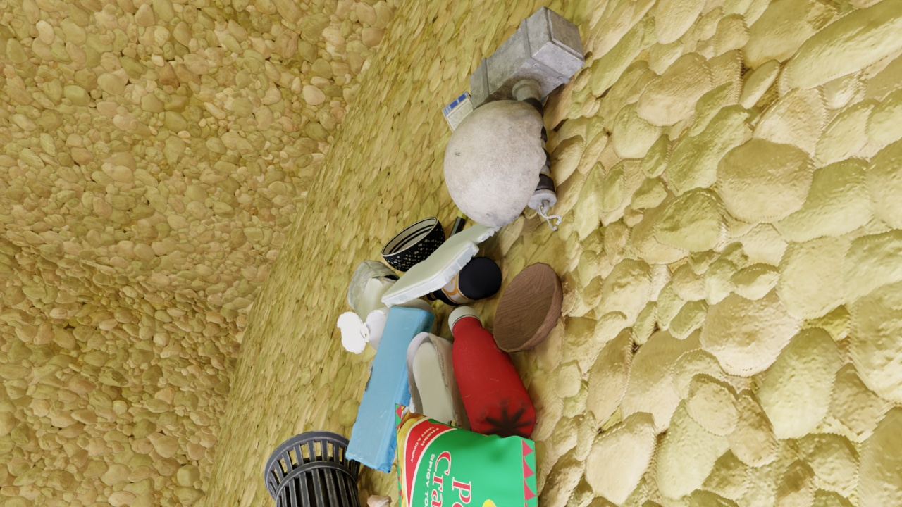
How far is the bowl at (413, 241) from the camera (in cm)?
117.2
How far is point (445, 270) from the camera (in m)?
0.960
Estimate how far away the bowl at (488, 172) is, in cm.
87.4
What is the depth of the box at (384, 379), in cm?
93.9
